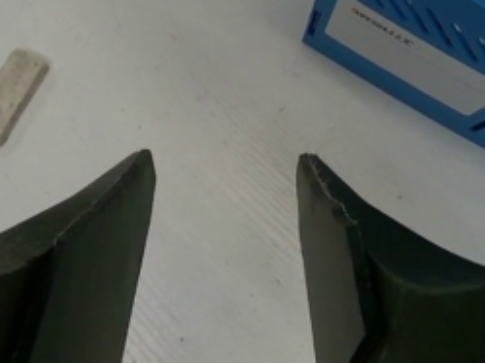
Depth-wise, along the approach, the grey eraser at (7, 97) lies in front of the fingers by 11.1 centimeters.
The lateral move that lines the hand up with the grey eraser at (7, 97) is 12.8 centimeters left.
